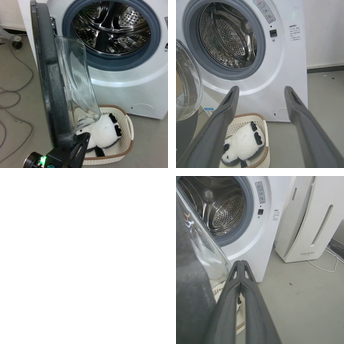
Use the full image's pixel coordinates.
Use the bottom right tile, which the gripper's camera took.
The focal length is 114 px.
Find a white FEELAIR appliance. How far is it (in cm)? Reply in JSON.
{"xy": [305, 222], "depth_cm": 76.0}
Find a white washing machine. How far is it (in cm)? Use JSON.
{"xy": [256, 236], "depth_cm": 56.0}
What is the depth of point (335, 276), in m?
0.917
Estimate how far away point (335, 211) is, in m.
0.741
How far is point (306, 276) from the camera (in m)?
0.895
